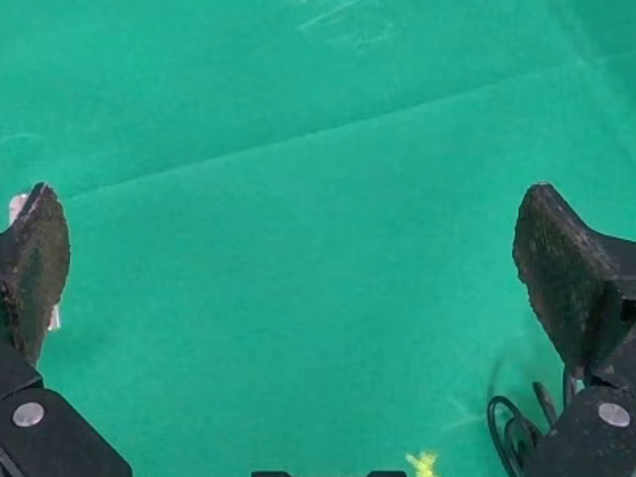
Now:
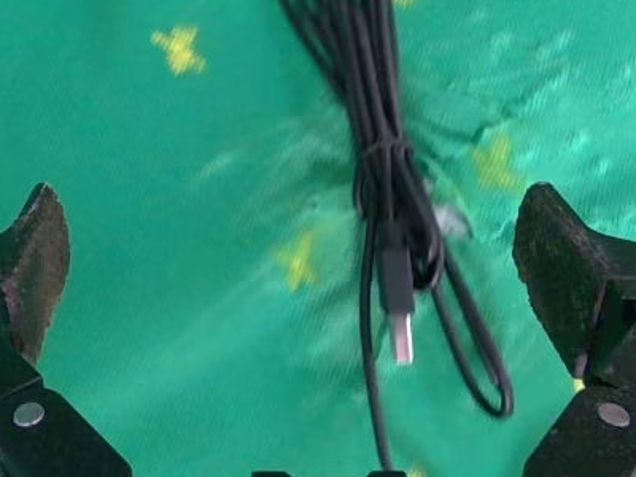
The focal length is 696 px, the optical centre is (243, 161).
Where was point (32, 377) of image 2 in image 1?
on the gripper
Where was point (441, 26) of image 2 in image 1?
hidden
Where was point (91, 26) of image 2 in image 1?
[371, 423]
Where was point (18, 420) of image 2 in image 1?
on the gripper
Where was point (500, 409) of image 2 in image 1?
out of view
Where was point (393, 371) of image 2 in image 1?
out of view
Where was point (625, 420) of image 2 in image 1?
on the gripper
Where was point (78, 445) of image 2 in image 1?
on the gripper
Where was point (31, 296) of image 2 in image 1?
on the gripper
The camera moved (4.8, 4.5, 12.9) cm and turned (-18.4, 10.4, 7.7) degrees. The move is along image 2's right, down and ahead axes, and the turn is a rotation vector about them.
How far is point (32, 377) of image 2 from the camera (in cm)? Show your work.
In image 1: it moves with the camera, so can't triangulate
Depth by eye ≈ 8.7 cm
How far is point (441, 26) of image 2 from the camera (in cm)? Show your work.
In image 1: hidden, so can't triangulate
Depth by eye ≈ 20.4 cm
